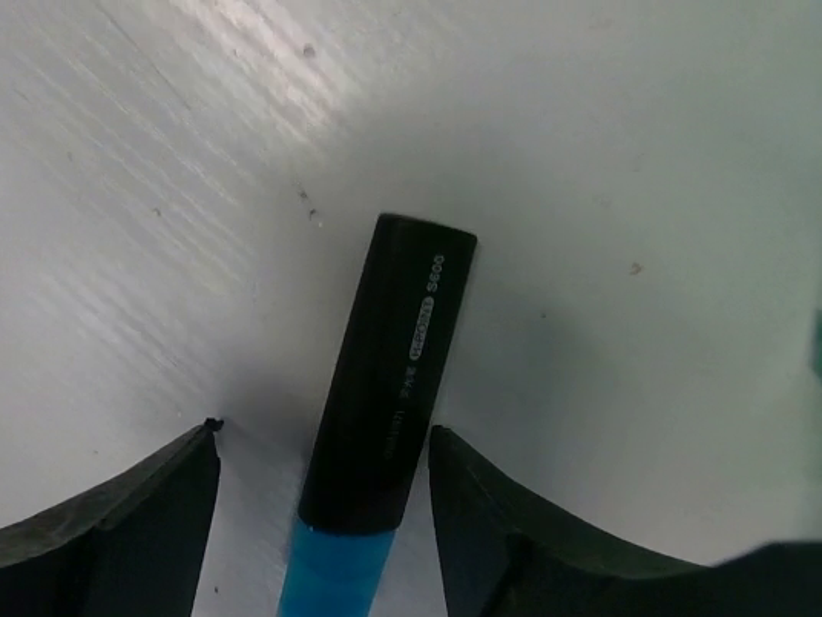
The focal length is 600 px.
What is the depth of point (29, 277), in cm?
14.2
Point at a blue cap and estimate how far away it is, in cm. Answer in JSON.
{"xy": [333, 568], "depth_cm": 14.8}
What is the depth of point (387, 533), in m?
0.145
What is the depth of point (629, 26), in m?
0.123
